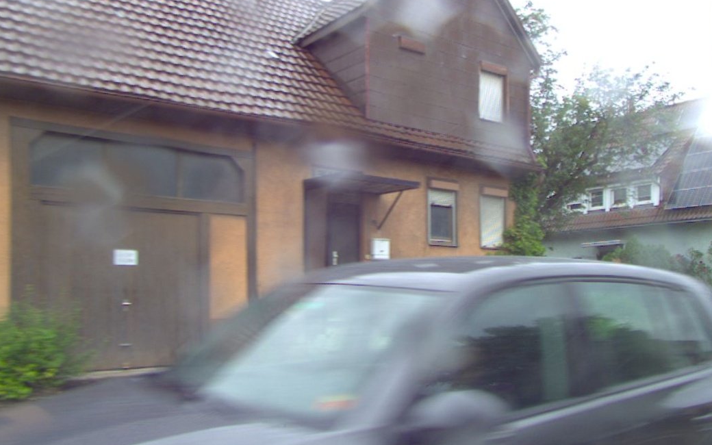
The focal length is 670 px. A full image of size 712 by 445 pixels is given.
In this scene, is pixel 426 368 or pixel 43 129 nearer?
pixel 426 368

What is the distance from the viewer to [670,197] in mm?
24063

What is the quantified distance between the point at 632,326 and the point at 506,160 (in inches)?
480

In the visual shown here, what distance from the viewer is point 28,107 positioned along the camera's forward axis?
30.4 ft

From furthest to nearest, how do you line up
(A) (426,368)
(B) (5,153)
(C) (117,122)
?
(C) (117,122) > (B) (5,153) > (A) (426,368)

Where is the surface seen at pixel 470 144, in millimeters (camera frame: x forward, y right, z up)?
(14599, 2382, 1546)

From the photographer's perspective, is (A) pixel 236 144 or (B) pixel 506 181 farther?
(B) pixel 506 181

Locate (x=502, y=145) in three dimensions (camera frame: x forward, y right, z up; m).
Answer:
(15.62, 3.27, 1.63)

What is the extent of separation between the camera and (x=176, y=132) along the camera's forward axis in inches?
420

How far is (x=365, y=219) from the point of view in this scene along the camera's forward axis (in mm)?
12973

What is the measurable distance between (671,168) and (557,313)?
25.0 meters

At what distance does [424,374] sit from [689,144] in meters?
24.7

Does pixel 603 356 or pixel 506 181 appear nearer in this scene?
pixel 603 356

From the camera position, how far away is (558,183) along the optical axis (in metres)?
18.1

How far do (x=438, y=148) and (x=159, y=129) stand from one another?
5.65 metres

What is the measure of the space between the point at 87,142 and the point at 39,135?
0.71 meters

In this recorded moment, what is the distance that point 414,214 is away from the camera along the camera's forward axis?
45.3 feet

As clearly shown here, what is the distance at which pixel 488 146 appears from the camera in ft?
49.5

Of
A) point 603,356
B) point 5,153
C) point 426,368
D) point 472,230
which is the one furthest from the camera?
point 472,230

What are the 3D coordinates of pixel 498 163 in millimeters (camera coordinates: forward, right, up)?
(15025, 3042, 1211)

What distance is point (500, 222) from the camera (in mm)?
15459

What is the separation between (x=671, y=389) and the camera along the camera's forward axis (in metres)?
3.03

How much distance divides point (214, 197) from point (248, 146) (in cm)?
154
